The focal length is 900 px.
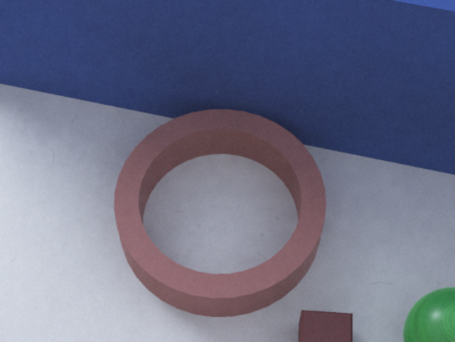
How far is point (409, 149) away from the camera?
44.1 centimetres

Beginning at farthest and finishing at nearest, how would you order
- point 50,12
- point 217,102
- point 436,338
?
point 217,102
point 50,12
point 436,338

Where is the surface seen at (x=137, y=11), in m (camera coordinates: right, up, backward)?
(-0.040, 0.070, -0.397)

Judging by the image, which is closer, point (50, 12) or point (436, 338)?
point (436, 338)

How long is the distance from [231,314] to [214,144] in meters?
0.088

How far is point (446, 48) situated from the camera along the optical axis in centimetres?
36.9

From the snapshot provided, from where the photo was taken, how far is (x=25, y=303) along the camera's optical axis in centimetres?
41.8

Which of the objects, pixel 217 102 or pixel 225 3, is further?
pixel 217 102

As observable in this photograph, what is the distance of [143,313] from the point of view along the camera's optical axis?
416 millimetres

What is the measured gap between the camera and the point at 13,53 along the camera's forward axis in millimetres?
451

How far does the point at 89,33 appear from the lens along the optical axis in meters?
0.420

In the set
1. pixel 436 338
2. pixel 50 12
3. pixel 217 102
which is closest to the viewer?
pixel 436 338

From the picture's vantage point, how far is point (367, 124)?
431 millimetres

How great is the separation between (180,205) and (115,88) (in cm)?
6.9

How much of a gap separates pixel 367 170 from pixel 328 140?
0.081 ft

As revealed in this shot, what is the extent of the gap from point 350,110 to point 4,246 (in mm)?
178

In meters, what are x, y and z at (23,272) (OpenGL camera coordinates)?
(-0.097, -0.048, -0.426)

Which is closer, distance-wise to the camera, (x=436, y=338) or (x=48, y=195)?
(x=436, y=338)

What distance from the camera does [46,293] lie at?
0.421 meters

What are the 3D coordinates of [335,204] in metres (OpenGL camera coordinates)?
(0.053, -0.017, -0.443)

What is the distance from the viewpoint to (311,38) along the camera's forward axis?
0.384 m

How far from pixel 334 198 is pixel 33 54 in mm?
166

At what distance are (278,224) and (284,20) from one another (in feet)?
0.353
